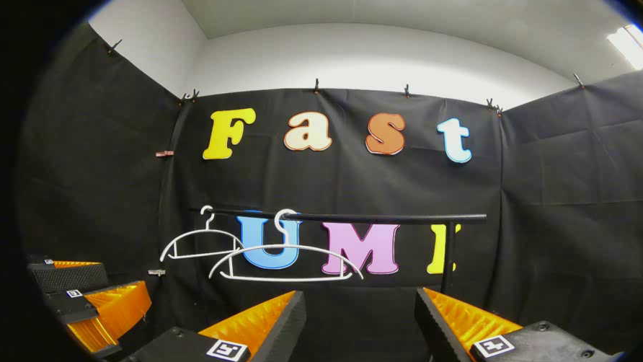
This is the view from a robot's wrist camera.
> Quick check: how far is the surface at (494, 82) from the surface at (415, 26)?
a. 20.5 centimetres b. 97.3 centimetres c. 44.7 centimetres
b
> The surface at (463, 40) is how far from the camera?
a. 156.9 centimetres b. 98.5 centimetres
a
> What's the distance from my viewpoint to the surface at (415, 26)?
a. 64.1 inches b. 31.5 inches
a
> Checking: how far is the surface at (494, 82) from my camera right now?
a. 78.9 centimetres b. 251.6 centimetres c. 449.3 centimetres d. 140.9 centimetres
d
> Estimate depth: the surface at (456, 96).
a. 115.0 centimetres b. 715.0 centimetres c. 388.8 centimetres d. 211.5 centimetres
a
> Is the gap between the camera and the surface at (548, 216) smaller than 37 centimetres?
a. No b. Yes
a
